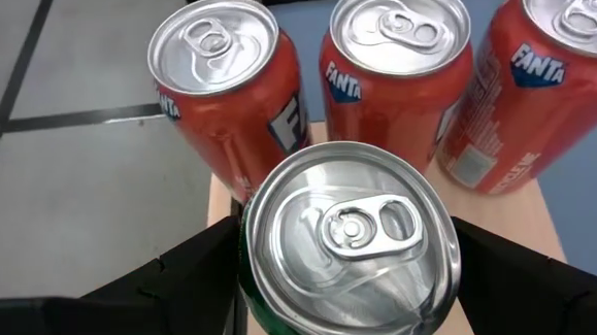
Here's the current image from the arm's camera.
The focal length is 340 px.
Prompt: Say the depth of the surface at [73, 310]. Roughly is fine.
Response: around 4 cm

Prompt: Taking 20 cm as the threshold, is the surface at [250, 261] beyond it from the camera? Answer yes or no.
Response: no

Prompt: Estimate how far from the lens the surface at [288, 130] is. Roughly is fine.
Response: around 15 cm

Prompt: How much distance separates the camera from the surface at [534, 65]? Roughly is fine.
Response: around 12 cm

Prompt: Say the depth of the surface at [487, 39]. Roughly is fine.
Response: around 14 cm

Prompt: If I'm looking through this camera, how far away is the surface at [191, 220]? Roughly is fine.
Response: around 120 cm

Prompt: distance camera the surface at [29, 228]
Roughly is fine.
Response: around 126 cm

